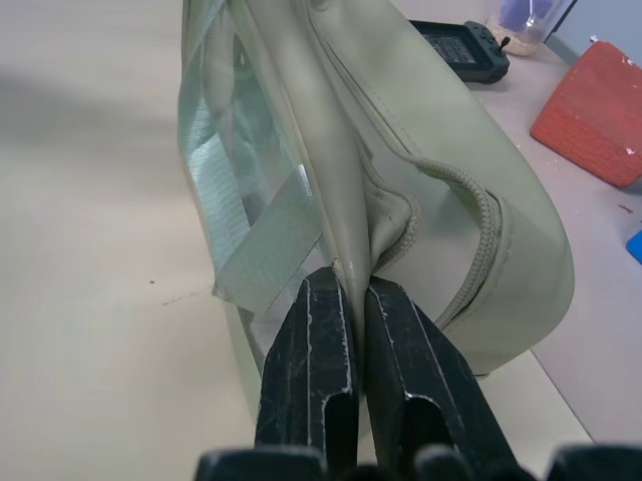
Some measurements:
- Which of these is closer to the viewer: point (x=292, y=203) or point (x=610, y=168)?
1) point (x=610, y=168)
2) point (x=292, y=203)
- 2
- How far away from the viewer does point (x=243, y=274) sit?
1) 2.0 inches
2) 3.9 inches
3) 5.5 inches
4) 2.8 inches
- 3
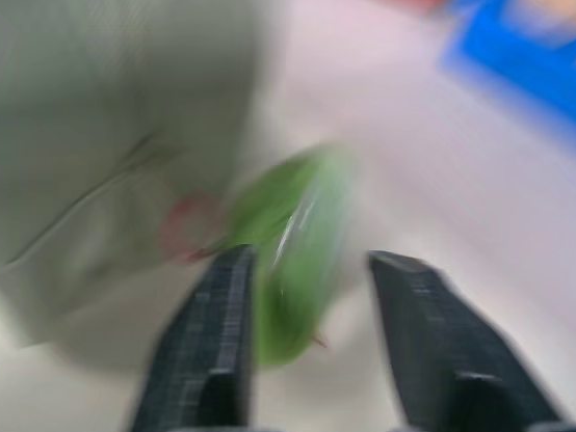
- How far away from the viewer does point (x=230, y=344) sit?
1) 2.5 inches
2) 1.4 inches
3) 4.3 inches
- 1
